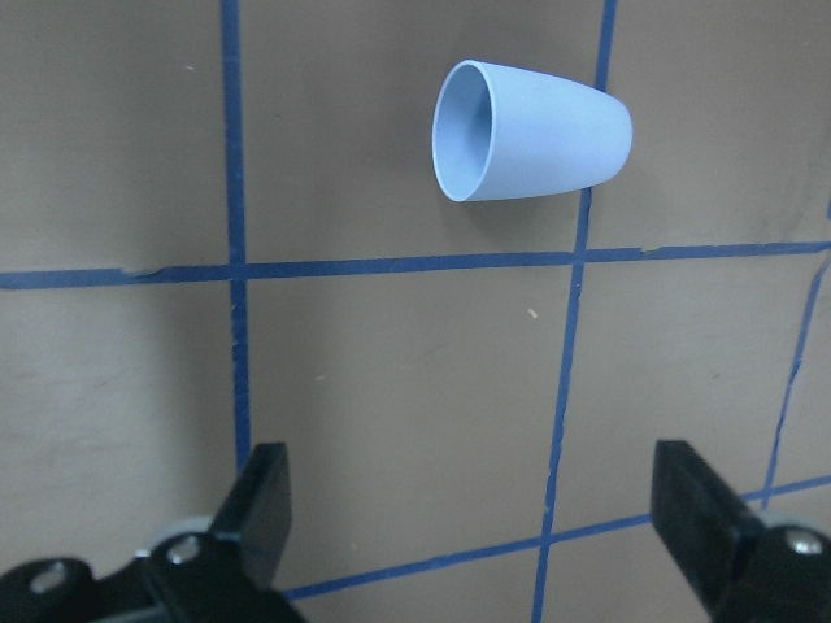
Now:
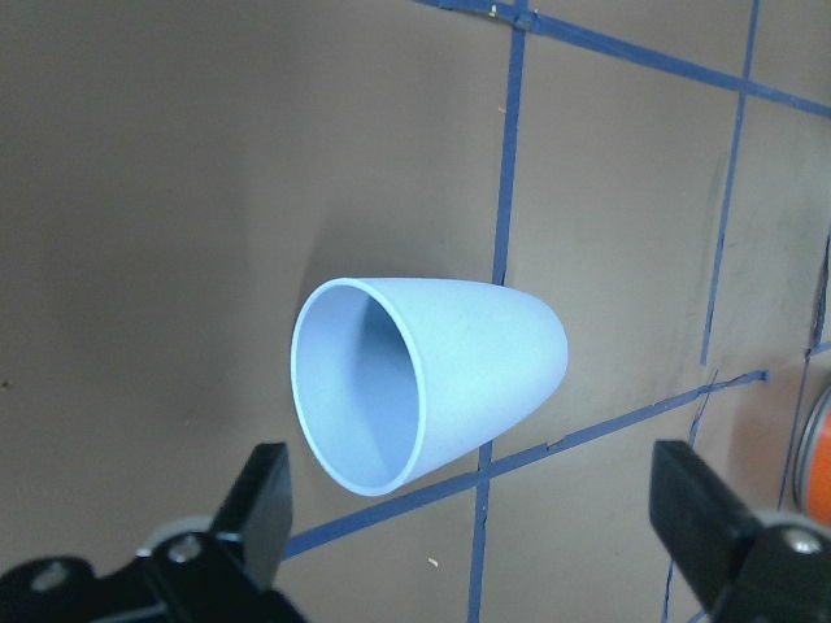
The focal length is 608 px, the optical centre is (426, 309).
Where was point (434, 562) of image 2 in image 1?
[533, 314]
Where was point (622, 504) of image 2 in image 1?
[723, 330]
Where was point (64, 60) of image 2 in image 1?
out of view
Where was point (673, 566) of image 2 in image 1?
[787, 415]
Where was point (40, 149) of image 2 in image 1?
out of view
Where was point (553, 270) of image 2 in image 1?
[651, 98]
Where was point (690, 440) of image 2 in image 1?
[811, 293]
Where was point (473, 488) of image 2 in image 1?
[569, 266]
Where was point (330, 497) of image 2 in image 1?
[455, 231]
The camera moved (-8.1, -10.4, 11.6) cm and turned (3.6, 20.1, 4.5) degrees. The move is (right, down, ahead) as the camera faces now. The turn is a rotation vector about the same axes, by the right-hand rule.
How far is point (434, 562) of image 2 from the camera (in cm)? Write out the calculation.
In image 1: (533, 314)
Lens distortion: small
With the camera's turn undone = (533, 314) rotated by (-3.6, -20.1, -4.5) degrees = (319, 353)
Disparity in y = 353 − 562 = -209 px
Pixels from centre = 353 − 309 = 44 px
Depth = (focal length × move down − pixels from centre × move ahead) ÷ disparity = (608 × (-10.4) − 44 × 11.6) ÷ (-209) = (-6323.2 − 510.4) ÷ (-209) = -6833.6 ÷ (-209) = 32.7 cm
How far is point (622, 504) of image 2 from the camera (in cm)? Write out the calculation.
In image 1: (723, 330)
Lens distortion: small
With the camera's turn undone = (723, 330) rotated by (-3.6, -20.1, -4.5) degrees = (492, 352)
Disparity in y = 352 − 504 = -152 px
Pixels from centre = 352 − 309 = 43 px
Depth = (focal length × move down − pixels from centre × move ahead) ÷ disparity = (608 × (-10.4) − 43 × 11.6) ÷ (-152) = (-6323.2 − 498.8) ÷ (-152) = -6822 ÷ (-152) = 44.9 cm
